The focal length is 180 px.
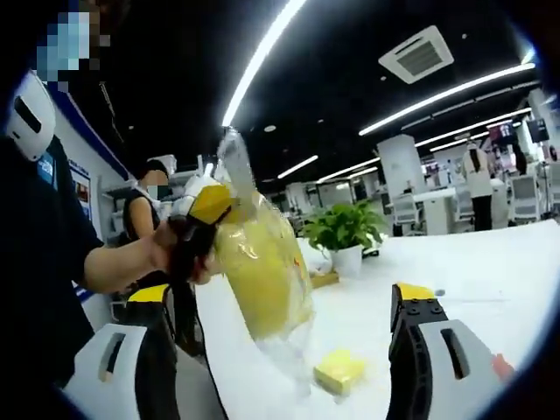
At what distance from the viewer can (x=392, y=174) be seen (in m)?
4.770

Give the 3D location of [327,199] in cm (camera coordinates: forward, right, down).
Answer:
(552.1, 139.0, -21.4)

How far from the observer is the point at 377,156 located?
519.5 cm

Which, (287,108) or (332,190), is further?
(332,190)

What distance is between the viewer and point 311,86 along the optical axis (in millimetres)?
2312

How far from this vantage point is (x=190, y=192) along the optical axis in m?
0.224

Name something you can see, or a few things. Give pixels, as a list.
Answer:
- bagged yellow block [262,271]

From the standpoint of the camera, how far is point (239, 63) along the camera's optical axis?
165.6 cm

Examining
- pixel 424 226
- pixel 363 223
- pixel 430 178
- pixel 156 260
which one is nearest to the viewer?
pixel 156 260

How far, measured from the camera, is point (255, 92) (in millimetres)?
2292

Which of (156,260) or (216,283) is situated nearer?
(156,260)

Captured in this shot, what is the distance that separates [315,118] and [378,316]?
351.2cm

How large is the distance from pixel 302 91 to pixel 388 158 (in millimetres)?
3796

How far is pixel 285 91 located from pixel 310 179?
355.7 cm

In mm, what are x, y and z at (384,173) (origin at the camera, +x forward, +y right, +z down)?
(4957, 3116, -1012)

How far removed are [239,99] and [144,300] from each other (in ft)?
8.224

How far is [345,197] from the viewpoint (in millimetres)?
5435

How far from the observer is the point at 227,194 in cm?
12.8
